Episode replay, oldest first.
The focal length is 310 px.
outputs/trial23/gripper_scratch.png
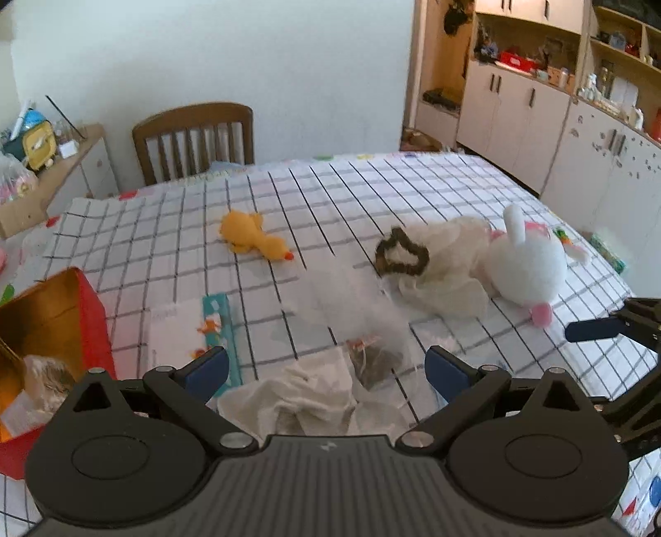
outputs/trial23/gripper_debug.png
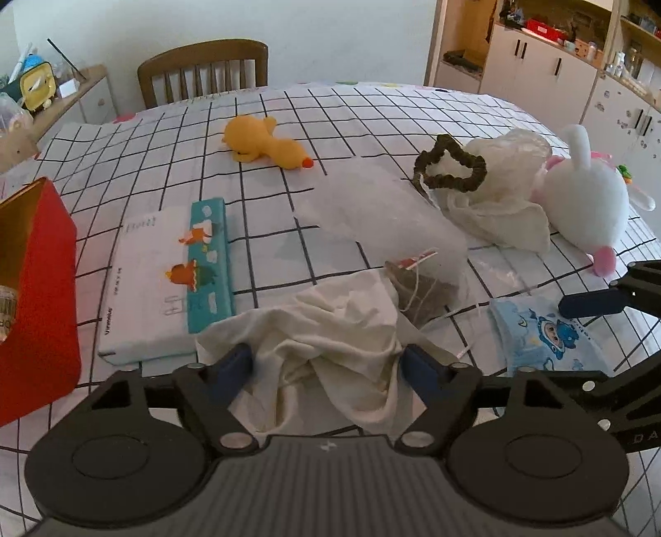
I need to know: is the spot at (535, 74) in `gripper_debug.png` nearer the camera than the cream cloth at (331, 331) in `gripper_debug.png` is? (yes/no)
no

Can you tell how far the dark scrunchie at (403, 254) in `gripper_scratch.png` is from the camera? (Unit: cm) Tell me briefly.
About 33.1 centimetres.

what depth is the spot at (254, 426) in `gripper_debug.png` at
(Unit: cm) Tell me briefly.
Around 12.3 centimetres.

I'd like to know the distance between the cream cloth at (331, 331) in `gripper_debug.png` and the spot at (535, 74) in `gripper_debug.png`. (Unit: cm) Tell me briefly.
About 249.1 centimetres, straight-line.

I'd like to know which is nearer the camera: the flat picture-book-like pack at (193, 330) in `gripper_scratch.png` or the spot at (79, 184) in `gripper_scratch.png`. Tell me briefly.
Closer: the flat picture-book-like pack at (193, 330) in `gripper_scratch.png`

